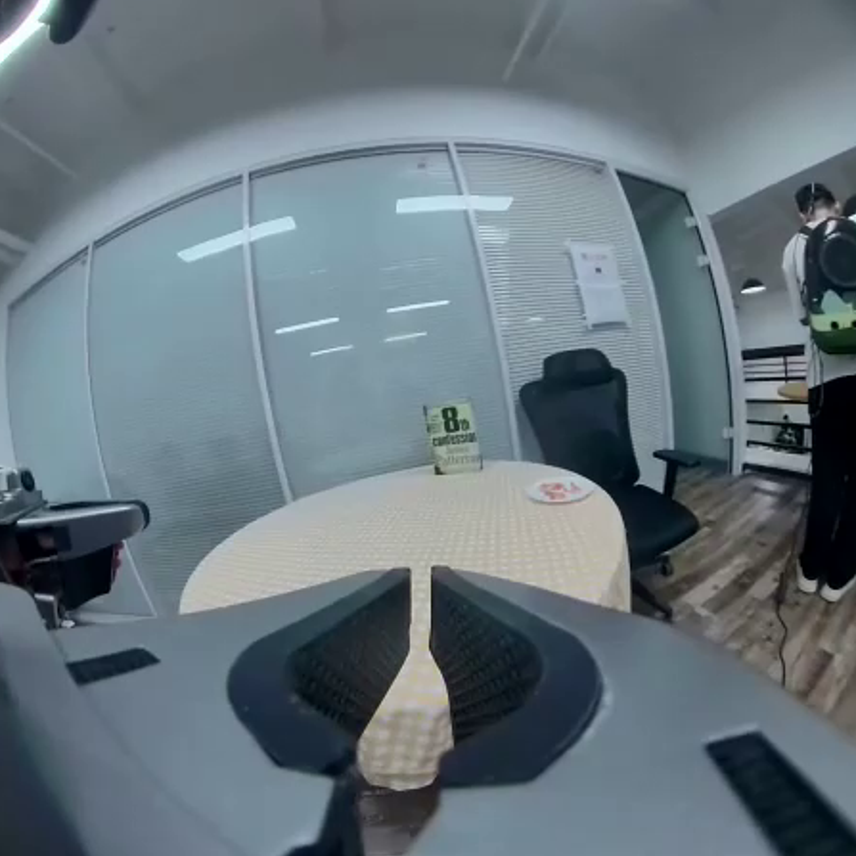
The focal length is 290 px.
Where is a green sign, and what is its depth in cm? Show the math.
Location: (456, 439)
Edges: (430, 442), (475, 433)
Span in pixels = √((475 - 430)² + (442 - 433)²) = 46 px
True span ≈ 15.9 cm
Depth = focal length × true span / span in pixels = 290 × 15.9 / 46 = 100.2 cm
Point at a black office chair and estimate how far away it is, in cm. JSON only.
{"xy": [590, 418], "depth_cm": 120.6}
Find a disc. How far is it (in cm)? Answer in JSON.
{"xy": [558, 493], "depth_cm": 62.8}
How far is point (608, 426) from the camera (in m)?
1.189
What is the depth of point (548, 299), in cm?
133.4
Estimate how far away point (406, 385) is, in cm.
128.3
